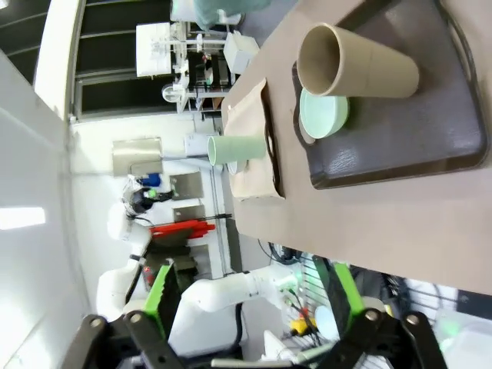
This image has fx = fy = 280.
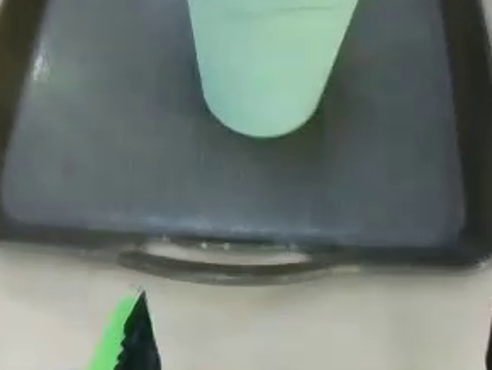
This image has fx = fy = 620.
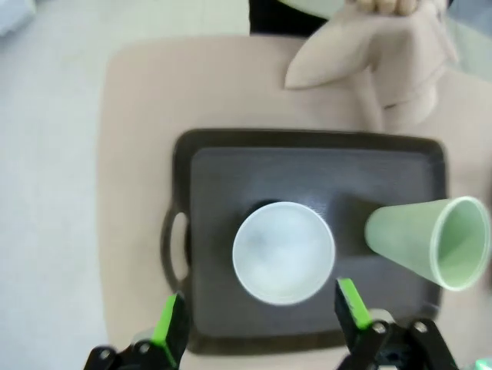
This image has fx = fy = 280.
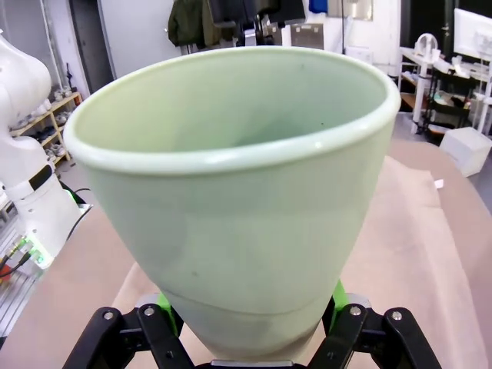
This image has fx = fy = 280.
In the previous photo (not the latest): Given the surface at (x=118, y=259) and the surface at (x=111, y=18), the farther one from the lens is the surface at (x=111, y=18).
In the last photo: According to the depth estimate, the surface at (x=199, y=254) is 0.06m from the camera.
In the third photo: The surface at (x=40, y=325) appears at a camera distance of 0.95m.
